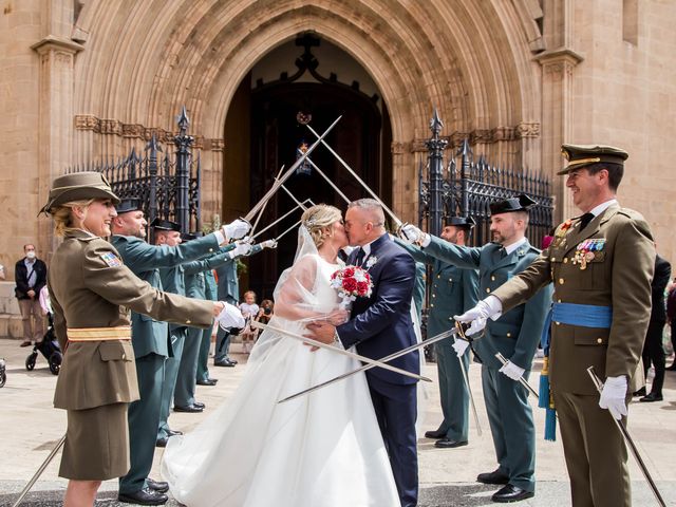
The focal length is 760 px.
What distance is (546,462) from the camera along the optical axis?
5.59m

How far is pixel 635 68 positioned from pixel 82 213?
1295 cm

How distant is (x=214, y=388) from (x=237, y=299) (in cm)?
208

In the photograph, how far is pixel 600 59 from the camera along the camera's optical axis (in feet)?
45.1

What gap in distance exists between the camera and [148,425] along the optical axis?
4598 mm

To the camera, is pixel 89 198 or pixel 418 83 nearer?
pixel 89 198

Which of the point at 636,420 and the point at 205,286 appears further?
the point at 205,286

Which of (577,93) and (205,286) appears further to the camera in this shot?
(577,93)

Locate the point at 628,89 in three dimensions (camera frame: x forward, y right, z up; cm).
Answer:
(1412, 537, 303)

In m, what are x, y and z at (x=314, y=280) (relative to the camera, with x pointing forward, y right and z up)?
(4.26, -0.13, -0.15)

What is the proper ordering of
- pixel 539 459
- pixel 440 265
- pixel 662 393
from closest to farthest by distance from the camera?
pixel 539 459, pixel 440 265, pixel 662 393

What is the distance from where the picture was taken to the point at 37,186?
512 inches

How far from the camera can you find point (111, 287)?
353 cm

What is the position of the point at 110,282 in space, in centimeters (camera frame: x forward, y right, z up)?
(354, -105, -13)

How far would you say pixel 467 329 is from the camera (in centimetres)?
385

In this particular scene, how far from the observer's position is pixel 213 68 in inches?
571

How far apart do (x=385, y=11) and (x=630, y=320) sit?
12225mm

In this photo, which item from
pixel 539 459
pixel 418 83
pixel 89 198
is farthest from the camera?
pixel 418 83

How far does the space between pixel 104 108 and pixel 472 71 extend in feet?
21.7

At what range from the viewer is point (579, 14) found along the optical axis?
539 inches

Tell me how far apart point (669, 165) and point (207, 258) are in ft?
34.3

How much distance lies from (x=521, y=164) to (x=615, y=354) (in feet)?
34.7

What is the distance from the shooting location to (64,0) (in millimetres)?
12977
